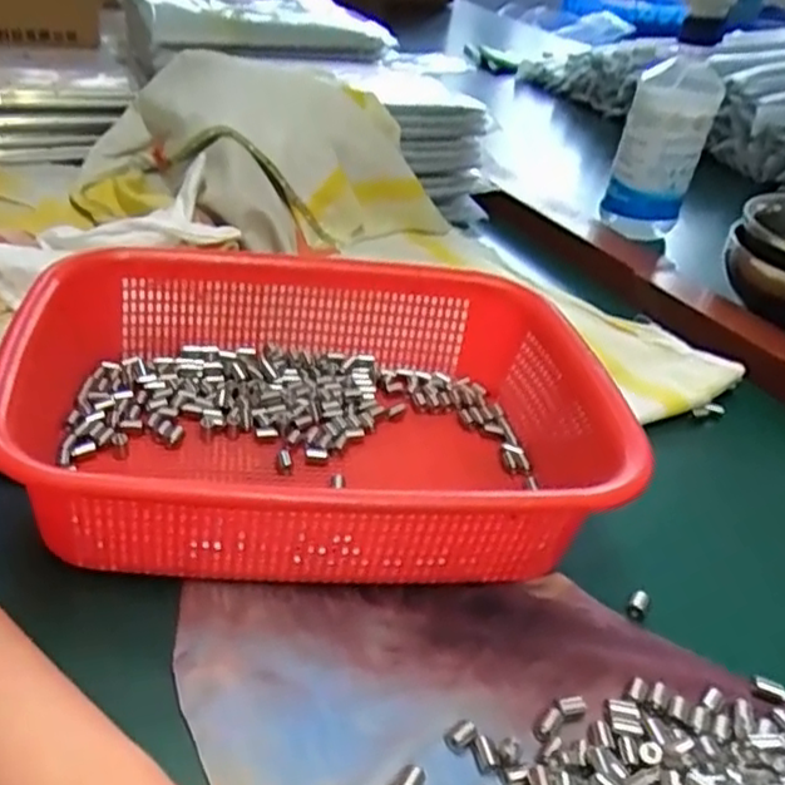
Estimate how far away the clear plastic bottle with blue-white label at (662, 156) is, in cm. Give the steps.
Endpoints: (697, 47), (625, 236)
True size: about 17.8 cm
Apparent size = sqrt((697 - 625)^2 + (236 - 47)^2) = 202 px
Focal length: about 780 px
Distance from the camera = focal length * true size / apparent size = 780 * 17.8 / 202 = 68.7 cm
